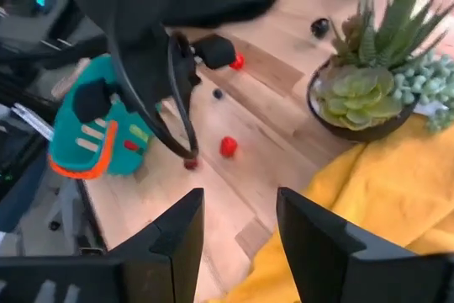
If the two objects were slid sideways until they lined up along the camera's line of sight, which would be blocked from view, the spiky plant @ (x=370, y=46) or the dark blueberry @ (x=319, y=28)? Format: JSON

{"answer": "the dark blueberry"}

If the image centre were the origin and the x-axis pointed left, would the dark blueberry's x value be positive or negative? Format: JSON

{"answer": "negative"}

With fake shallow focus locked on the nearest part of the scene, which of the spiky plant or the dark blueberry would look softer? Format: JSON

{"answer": "the dark blueberry"}

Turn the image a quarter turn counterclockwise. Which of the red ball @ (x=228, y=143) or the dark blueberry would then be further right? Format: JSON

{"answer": "the red ball"}

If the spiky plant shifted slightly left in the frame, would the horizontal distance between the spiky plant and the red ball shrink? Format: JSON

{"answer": "yes"}

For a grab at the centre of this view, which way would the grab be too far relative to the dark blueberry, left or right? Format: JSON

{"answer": "left"}

